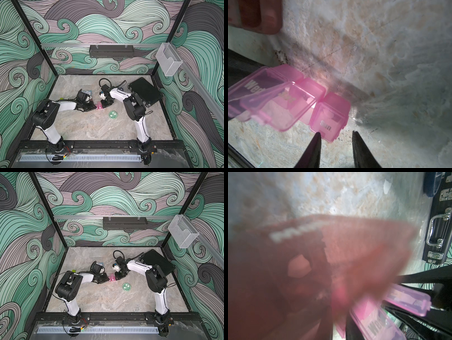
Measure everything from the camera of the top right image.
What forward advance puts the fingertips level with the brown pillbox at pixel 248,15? 0.040 meters
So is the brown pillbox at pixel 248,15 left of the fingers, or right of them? left
